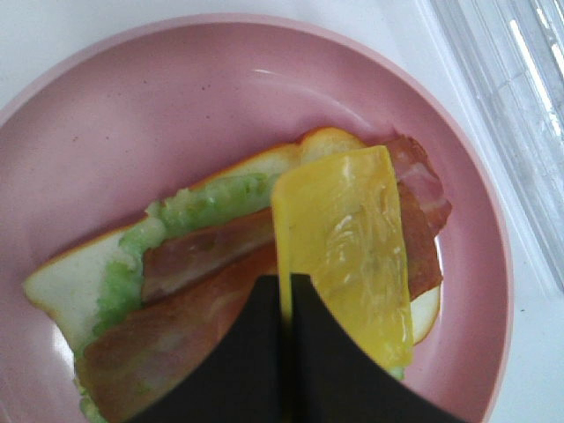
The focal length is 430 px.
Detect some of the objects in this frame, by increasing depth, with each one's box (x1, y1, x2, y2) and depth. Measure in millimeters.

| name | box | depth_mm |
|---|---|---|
| bacon slice | [76, 243, 276, 423] | 139 |
| bread slice | [24, 128, 441, 352] | 141 |
| bacon slice | [142, 208, 274, 302] | 142 |
| bacon slice | [397, 182, 442, 301] | 162 |
| pink plate | [0, 14, 512, 423] | 164 |
| bacon slice | [384, 136, 452, 236] | 177 |
| clear plastic container | [431, 0, 564, 292] | 214 |

